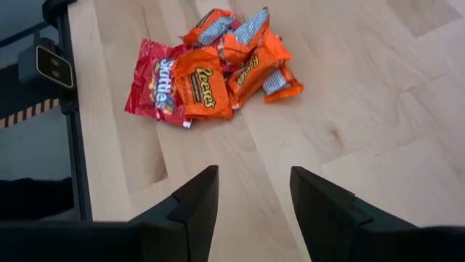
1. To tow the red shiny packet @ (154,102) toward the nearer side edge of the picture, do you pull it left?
yes
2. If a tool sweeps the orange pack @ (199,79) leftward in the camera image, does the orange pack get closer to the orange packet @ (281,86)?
no
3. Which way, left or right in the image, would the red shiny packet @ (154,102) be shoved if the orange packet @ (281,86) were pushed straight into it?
left
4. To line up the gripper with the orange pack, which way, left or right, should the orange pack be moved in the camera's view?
right
